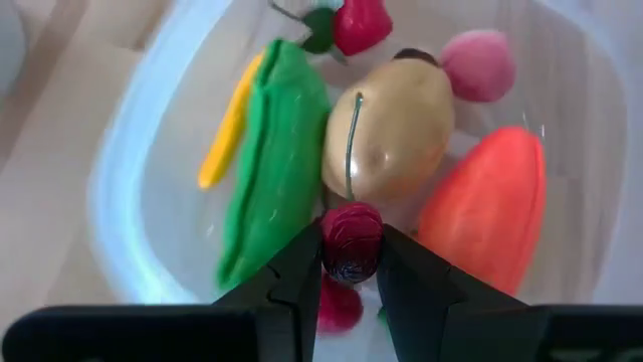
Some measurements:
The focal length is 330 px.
(1) Is distance camera to the orange carrot near (492, 202) smaller than 0.076 meters?
A) No
B) Yes
Solution: A
(2) Please report the distance between the lens and the green pod near (272, 171).
A) 0.374 meters
B) 0.210 meters
C) 0.066 meters
D) 0.118 meters
Solution: D
(3) Depth-wise, which is further back, the yellow strip near (226, 132) or the spot at pixel (160, 52)?
A) the spot at pixel (160, 52)
B) the yellow strip near (226, 132)
Solution: A
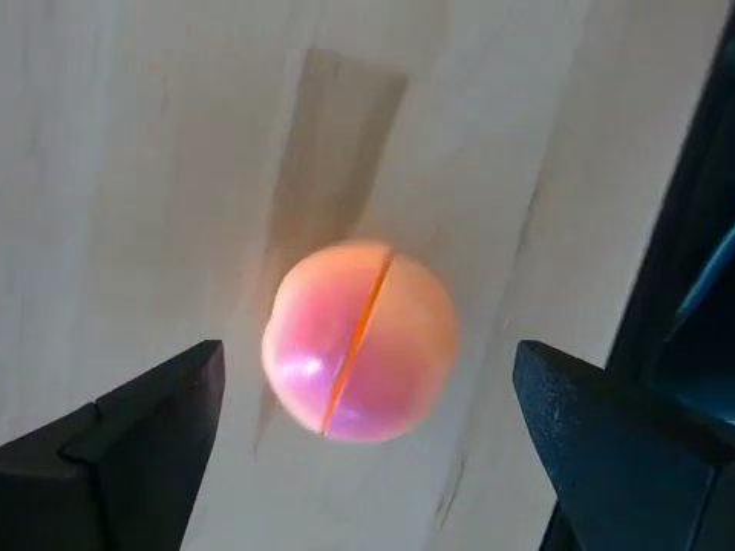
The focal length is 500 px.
(4) Is distance camera to the spot at pixel (602, 251) smaller than 0.42 meters?
A) Yes
B) No
Solution: A
(5) Please report the distance between the lens and the pink-orange peach near (360, 340).
A) 0.067 meters
B) 0.119 meters
Solution: B
(6) Depth-wise, which is further back, the spot at pixel (196, 276) or the spot at pixel (663, 294)?
A) the spot at pixel (663, 294)
B) the spot at pixel (196, 276)
Solution: A
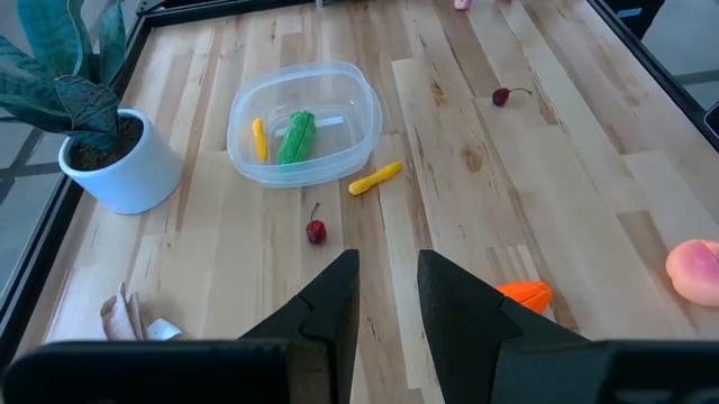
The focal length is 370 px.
(7) Is distance camera to the spot at pixel (52, 321) smaller than 0.6 meters?
A) Yes
B) No
Solution: A
(8) Please report the distance between the lens and the spot at pixel (633, 320).
A) 0.206 meters
B) 0.302 meters
Solution: B
(9) Depth-wise, which is further back, the spot at pixel (148, 30) or the spot at pixel (560, 138)?
A) the spot at pixel (560, 138)
B) the spot at pixel (148, 30)
Solution: B
